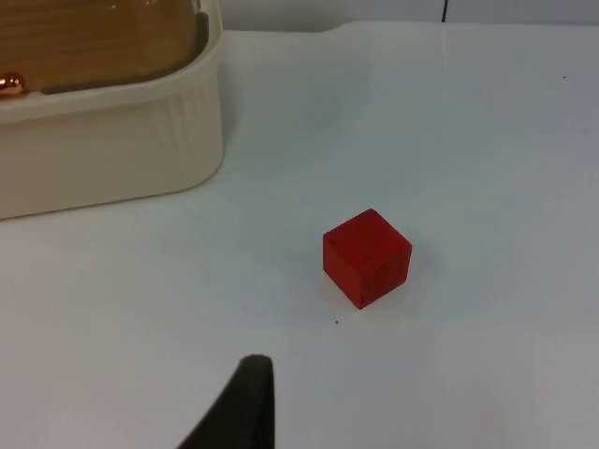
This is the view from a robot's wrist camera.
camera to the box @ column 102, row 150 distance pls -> Depth: 0.476 m.
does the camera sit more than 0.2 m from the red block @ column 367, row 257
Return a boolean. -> true
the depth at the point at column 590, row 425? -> Estimated at 0.388 m.
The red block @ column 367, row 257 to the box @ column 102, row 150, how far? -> ~0.237 m
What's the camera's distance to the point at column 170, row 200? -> It's roughly 0.538 m from the lens.
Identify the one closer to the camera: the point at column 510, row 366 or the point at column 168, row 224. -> The point at column 510, row 366 is closer to the camera.
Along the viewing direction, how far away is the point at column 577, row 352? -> Roughly 0.424 m from the viewpoint.
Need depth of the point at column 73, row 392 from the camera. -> Roughly 0.415 m from the viewpoint.
